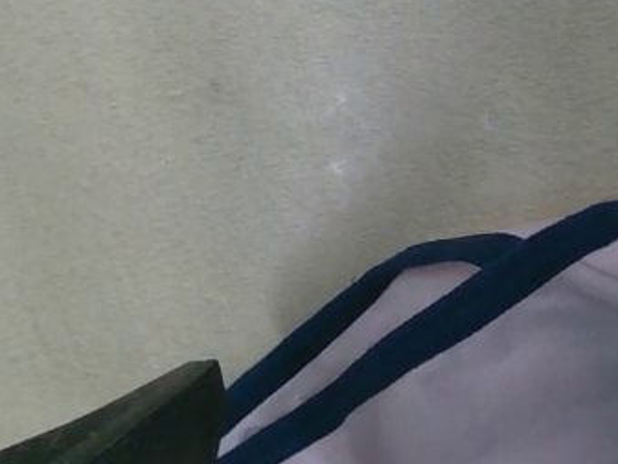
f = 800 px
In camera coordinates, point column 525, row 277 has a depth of 148 mm.
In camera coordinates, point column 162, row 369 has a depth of 189 mm.
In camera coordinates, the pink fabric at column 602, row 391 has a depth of 148 mm.
